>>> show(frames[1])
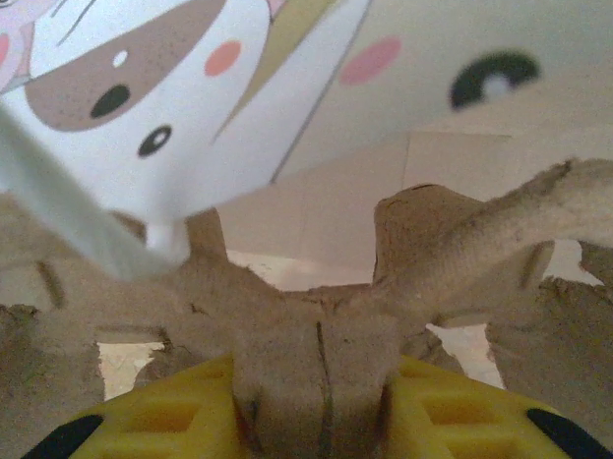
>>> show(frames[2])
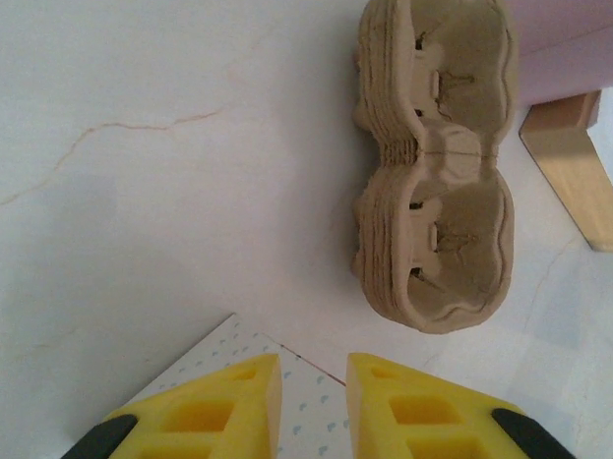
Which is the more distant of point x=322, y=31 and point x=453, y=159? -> point x=322, y=31
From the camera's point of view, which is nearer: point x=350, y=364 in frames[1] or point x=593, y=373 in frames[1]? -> point x=350, y=364 in frames[1]
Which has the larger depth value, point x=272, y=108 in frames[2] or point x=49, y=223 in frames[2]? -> point x=272, y=108 in frames[2]
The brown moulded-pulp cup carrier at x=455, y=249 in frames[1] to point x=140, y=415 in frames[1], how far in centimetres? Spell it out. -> seven centimetres
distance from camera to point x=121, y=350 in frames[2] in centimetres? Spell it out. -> twenty-one centimetres
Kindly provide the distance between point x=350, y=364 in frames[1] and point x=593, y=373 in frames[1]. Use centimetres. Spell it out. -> seven centimetres
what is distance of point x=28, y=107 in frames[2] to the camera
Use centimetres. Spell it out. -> eighteen centimetres
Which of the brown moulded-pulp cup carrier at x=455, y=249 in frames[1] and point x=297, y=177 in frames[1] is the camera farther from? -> point x=297, y=177 in frames[1]
